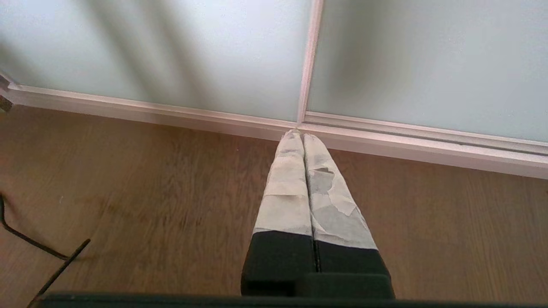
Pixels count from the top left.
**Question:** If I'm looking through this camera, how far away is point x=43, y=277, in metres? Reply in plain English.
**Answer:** Estimated at 0.661 metres.

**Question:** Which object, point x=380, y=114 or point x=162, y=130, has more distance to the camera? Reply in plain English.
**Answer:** Point x=162, y=130 is further.

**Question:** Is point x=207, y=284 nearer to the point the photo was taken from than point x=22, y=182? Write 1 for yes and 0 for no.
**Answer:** 1

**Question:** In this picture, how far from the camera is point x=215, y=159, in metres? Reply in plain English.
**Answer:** 0.808 metres or so.

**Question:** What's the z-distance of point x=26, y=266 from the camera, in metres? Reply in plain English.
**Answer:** Roughly 0.671 metres.

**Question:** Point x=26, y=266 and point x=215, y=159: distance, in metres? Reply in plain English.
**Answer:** The distance is about 0.529 metres.

